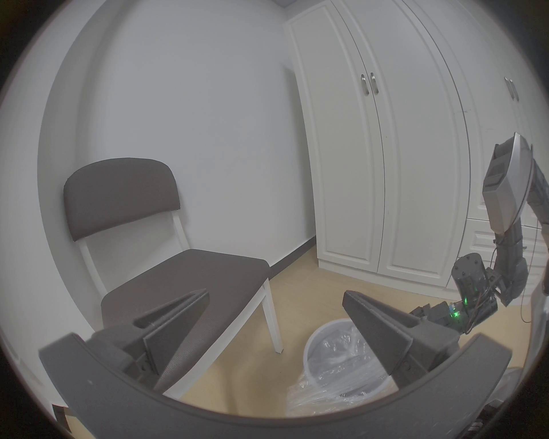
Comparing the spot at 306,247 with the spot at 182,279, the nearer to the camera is the spot at 182,279.
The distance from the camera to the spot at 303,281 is 35.4in.
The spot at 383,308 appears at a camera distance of 2.2in.
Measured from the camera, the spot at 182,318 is 2.4in away.
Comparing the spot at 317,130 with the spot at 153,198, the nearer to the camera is the spot at 153,198.
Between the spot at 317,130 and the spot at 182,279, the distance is 35.0in.
